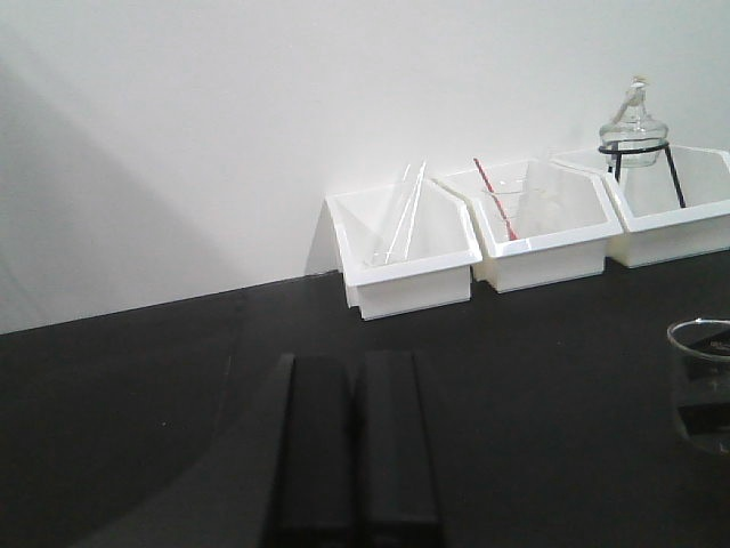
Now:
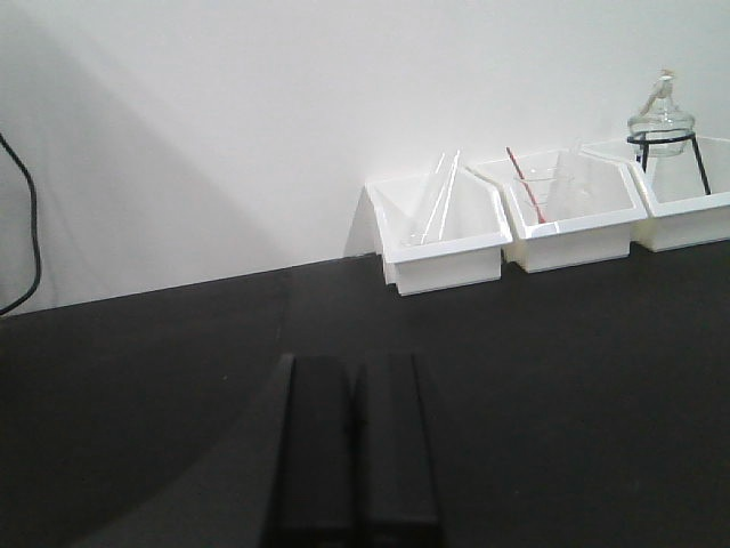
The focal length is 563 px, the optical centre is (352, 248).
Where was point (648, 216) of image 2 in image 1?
[623, 231]
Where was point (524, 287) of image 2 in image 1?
[495, 307]
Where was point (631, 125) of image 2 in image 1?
[603, 134]
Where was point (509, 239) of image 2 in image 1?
[478, 257]
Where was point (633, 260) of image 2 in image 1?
[608, 277]
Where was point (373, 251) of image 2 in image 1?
[335, 269]
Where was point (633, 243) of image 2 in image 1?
[608, 259]
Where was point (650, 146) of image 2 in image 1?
[623, 156]
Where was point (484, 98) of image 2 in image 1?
[450, 107]
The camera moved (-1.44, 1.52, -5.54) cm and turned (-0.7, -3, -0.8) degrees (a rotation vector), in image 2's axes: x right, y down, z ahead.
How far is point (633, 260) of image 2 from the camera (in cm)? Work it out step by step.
Same point in image 1: (608, 277)
Lens distortion: small
Without the rotation = (608, 277) rotated by (0.7, 3, 0.8) degrees = (644, 275)
Shift in y = 275 − 260 = 15 px
Pixels from centre = 275 − 248 = 27 px
Depth = (focal length × move down − pixels from centre × move ahead) ÷ shift = (563 × 1.52 − 27 × (-5.54)) ÷ 15 = (855.76 − (-149.58)) ÷ 15 = 1005.34 ÷ 15 = 67.0 cm
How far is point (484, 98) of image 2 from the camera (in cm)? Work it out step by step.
Same point in image 1: (450, 107)
Lens distortion: small
Without the rotation = (450, 107) rotated by (0.7, 3, 0.8) degrees = (483, 100)
Shift in y = 100 − 98 = 2 px, too small to triangulate
Depth by eye ≈ 84.8 cm
